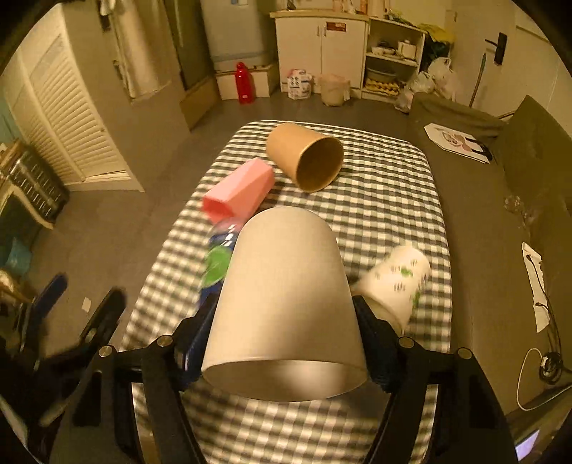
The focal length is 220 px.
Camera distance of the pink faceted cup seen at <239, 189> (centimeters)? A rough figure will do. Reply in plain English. That's 25 centimetres.
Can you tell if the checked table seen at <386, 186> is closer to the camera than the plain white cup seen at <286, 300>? no
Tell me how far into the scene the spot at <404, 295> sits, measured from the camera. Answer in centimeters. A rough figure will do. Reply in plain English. Its depth is about 17 centimetres.
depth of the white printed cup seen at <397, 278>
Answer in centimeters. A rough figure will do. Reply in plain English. Its depth is about 17 centimetres.
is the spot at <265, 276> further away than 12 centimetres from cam no
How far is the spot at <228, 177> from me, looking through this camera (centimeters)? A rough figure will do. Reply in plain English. I'd say 26 centimetres.
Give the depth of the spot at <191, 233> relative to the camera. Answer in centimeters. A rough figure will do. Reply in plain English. I'd say 29 centimetres.
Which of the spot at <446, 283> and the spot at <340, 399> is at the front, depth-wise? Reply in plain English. the spot at <340, 399>
